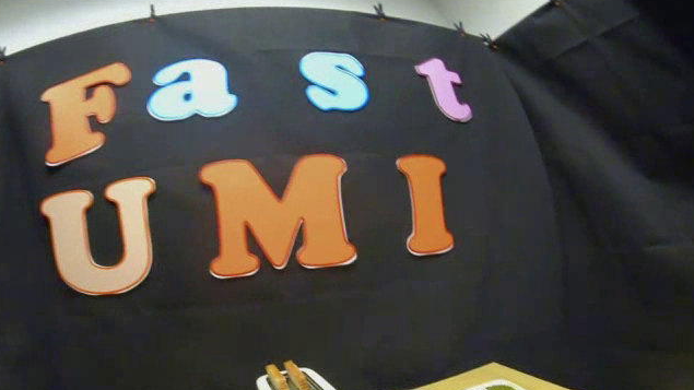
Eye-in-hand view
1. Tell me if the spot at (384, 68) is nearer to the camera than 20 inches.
No.
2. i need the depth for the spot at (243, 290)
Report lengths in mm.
Roughly 743 millimeters.
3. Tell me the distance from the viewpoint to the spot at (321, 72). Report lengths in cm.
Roughly 99 centimeters.
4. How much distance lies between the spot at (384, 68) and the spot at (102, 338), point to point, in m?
Roughly 1.16 meters.
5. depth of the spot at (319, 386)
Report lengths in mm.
Roughly 540 millimeters.
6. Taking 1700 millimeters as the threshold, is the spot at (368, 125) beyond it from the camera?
No.
